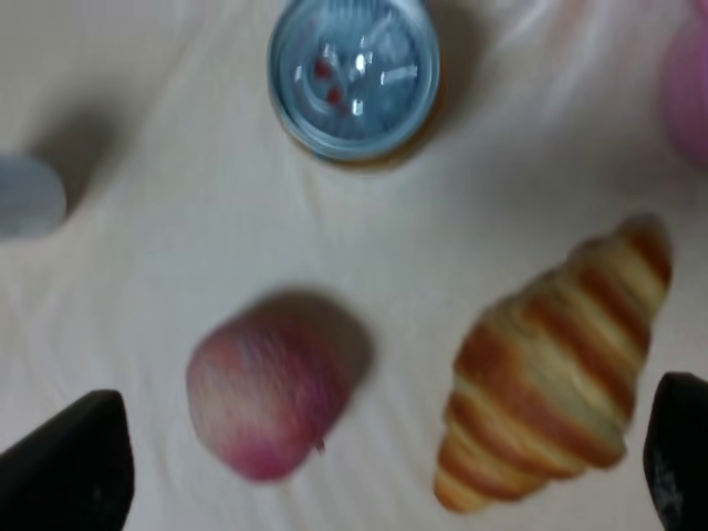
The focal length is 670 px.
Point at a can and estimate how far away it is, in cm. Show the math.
Location: (355, 76)
Opposite edges: (269, 82), (441, 82)
Size in pixels = 441 - 269 = 172 px
Physical size ≈ 6.0 cm
Depth = focal length · physical size / size in pixels = 670 · 6.0 / 172 = 23.4 cm
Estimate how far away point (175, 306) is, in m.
0.338
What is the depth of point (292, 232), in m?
0.330
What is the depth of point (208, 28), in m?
0.324
